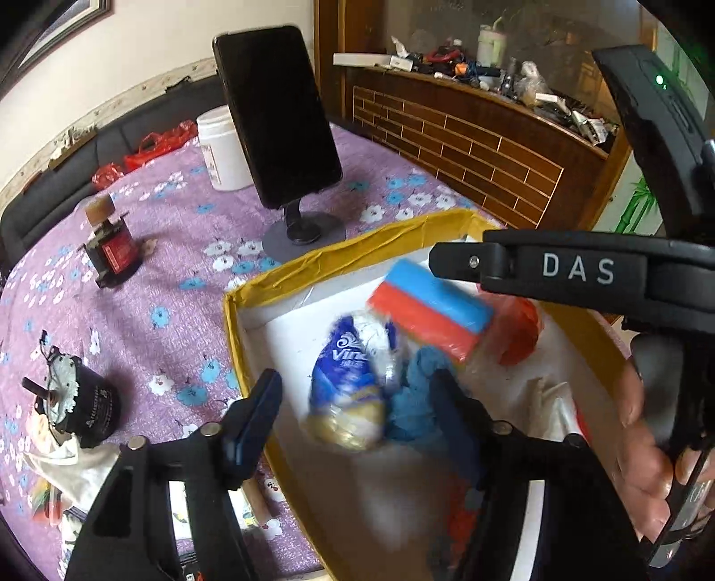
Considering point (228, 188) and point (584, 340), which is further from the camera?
point (228, 188)

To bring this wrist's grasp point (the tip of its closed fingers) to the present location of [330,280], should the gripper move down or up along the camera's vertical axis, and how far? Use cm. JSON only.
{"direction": "up", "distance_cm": 5.0}

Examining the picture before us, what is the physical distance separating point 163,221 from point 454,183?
87.8cm

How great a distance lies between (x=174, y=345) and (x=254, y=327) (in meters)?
0.073

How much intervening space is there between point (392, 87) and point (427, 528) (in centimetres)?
117.4

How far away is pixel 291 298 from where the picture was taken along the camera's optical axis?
19.7cm

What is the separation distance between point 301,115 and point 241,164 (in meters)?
0.155

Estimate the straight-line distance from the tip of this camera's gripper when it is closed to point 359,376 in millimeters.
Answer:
11

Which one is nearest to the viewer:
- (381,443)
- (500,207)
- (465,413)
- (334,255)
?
(465,413)

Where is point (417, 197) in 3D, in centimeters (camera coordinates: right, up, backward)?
(6.8, 11.4, -28.6)

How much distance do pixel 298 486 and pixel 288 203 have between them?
0.648 ft

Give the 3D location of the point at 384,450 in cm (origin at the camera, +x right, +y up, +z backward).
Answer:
(1.7, -8.9, -14.6)

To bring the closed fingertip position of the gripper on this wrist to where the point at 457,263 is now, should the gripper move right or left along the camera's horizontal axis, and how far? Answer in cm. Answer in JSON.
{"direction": "right", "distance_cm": 4.9}

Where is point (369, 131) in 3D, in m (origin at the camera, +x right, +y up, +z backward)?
(0.059, 0.758, -1.066)

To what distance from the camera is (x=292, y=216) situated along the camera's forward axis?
0.258 metres

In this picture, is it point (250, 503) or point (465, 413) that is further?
point (250, 503)

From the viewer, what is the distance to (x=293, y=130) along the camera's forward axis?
17.9cm

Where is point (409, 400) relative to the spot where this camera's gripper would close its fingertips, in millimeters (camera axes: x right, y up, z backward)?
(27, -16, 0)

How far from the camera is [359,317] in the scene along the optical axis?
0.178 metres

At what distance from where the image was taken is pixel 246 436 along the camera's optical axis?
0.073 meters

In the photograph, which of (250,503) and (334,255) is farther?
(334,255)

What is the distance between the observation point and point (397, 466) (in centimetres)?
14.0

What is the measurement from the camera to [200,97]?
2.949 feet

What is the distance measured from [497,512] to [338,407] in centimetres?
9.3

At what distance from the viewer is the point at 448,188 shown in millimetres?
303

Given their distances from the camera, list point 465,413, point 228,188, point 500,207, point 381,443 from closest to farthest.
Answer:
1. point 465,413
2. point 381,443
3. point 228,188
4. point 500,207

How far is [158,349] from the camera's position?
179 mm
